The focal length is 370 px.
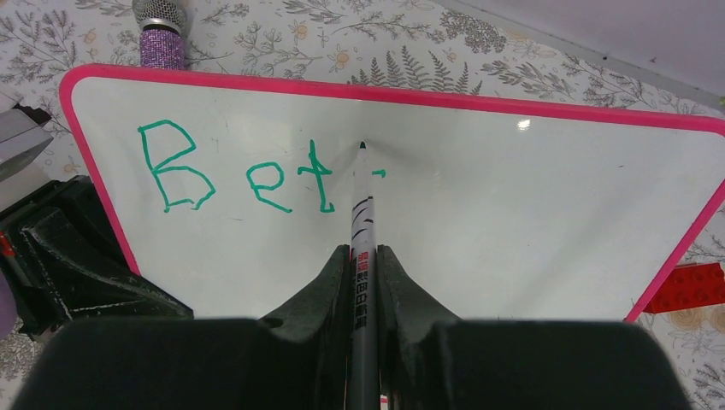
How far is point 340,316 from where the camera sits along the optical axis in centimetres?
8.7

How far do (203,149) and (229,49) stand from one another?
0.26 m

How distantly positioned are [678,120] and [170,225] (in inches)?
11.13

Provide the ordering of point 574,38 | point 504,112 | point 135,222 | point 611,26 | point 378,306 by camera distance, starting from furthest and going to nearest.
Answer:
point 574,38
point 611,26
point 135,222
point 504,112
point 378,306

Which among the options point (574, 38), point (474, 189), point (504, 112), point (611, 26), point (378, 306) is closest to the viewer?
point (378, 306)

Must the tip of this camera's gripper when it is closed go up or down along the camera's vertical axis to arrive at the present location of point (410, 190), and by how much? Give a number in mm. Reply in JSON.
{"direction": "up", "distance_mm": 29}

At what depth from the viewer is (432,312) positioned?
83mm

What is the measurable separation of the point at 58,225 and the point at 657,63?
1.956 ft

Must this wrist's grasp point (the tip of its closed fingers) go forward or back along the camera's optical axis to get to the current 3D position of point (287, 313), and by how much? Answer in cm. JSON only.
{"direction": "back", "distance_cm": 6.7}

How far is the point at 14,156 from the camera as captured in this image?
20.4 centimetres

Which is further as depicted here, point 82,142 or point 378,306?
point 82,142

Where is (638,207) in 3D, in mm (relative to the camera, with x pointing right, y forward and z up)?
(146, 196, 1)

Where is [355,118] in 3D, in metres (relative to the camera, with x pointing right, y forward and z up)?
(-0.005, 0.183, 0.045)

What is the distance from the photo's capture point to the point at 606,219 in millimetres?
202

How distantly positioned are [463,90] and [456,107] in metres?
0.26

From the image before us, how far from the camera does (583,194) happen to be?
194 millimetres

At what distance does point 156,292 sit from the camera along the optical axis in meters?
0.27

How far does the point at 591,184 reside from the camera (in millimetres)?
191

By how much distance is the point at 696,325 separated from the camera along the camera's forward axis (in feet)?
1.25

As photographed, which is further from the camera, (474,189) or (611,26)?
(611,26)

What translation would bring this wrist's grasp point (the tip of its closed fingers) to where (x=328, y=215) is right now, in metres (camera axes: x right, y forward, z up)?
(-0.021, 0.068, 0.015)

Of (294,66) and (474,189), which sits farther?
(294,66)

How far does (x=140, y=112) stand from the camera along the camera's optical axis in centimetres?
19.3

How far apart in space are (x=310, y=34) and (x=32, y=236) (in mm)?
321

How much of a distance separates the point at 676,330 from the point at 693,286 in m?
0.13

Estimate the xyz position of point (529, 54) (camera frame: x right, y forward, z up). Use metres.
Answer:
(0.188, 0.421, 0.178)

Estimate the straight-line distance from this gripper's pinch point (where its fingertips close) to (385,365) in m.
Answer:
0.07
